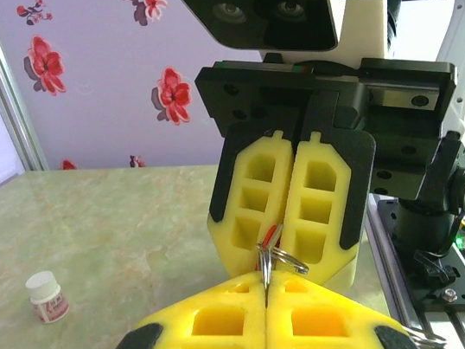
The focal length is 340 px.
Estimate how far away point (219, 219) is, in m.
0.121
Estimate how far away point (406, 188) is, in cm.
15.6
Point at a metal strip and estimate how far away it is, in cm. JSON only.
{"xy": [6, 94], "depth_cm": 71.5}
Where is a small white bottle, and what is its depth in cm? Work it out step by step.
Location: (50, 304)
Opposite edges: (35, 274), (58, 319)
Size in pixels = √((58 - 35)² + (319 - 274)²) = 51 px
Physical size ≈ 5.7 cm
Distance = focal length · physical size / size in pixels = 340 · 5.7 / 51 = 38.0 cm
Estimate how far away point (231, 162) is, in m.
0.126
